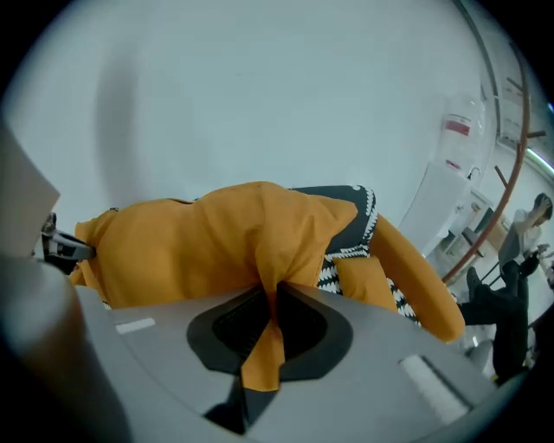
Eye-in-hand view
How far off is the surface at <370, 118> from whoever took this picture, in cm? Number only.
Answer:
34.2
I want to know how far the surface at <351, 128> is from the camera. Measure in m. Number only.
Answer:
0.365
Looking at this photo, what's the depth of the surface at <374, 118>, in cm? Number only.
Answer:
34.4
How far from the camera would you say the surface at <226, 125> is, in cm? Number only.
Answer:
31.4
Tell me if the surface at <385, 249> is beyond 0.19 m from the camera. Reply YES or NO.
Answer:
YES.
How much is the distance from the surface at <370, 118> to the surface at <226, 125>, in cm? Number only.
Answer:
49.9
